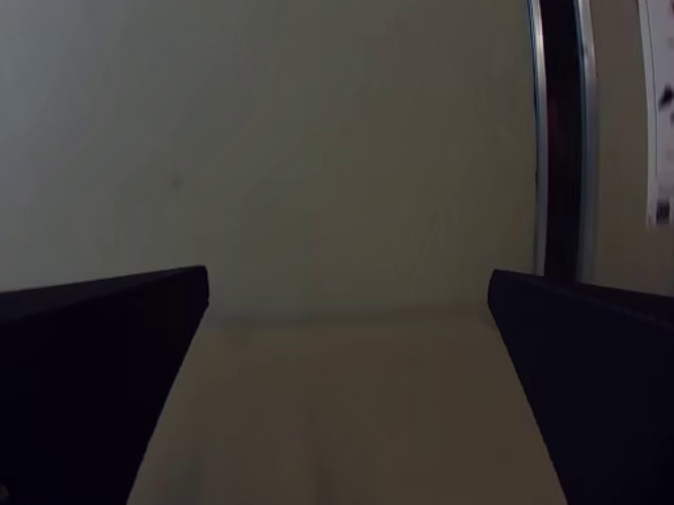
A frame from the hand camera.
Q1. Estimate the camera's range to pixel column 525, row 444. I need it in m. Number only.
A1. 0.312

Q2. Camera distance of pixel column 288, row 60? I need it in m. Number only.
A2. 0.527

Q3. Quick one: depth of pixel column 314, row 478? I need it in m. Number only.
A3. 0.297

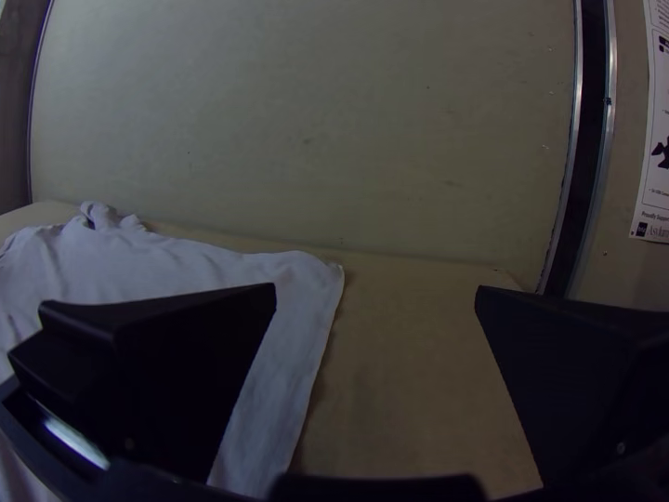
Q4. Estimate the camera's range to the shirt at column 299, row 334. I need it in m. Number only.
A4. 0.328

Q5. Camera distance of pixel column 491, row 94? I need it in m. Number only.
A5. 0.460

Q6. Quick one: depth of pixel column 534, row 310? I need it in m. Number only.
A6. 0.068

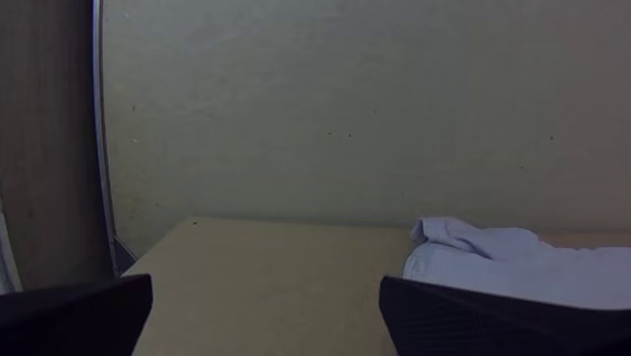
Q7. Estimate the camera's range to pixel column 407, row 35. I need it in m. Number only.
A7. 0.516

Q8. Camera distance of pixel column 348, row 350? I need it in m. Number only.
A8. 0.276

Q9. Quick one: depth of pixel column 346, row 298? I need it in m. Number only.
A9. 0.348

